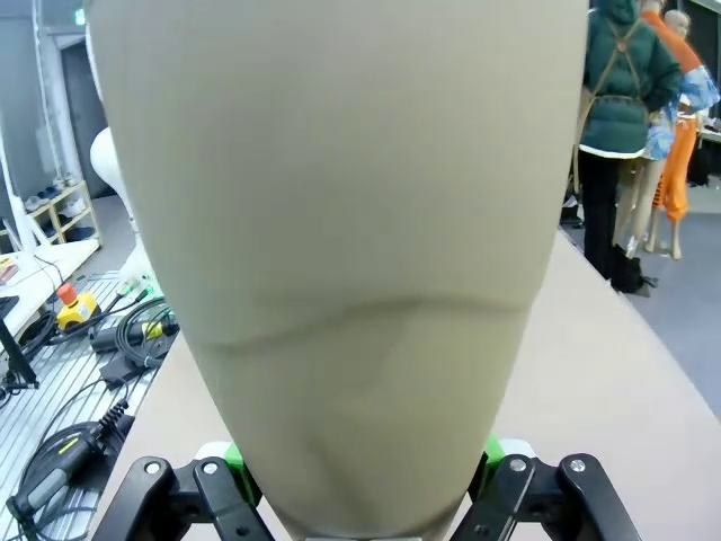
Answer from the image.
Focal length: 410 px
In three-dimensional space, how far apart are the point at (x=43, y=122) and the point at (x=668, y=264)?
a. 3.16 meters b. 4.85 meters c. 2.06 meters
b
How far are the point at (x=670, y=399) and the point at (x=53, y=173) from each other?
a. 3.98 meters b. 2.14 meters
a
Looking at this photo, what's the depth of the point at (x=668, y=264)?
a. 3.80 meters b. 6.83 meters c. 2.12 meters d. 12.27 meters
c
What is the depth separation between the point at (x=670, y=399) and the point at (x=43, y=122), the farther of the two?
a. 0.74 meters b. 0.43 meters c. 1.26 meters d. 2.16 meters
d
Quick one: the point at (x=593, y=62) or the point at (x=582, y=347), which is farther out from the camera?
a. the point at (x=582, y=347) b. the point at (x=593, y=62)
b
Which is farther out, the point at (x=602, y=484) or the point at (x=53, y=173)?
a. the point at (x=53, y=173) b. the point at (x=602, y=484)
a
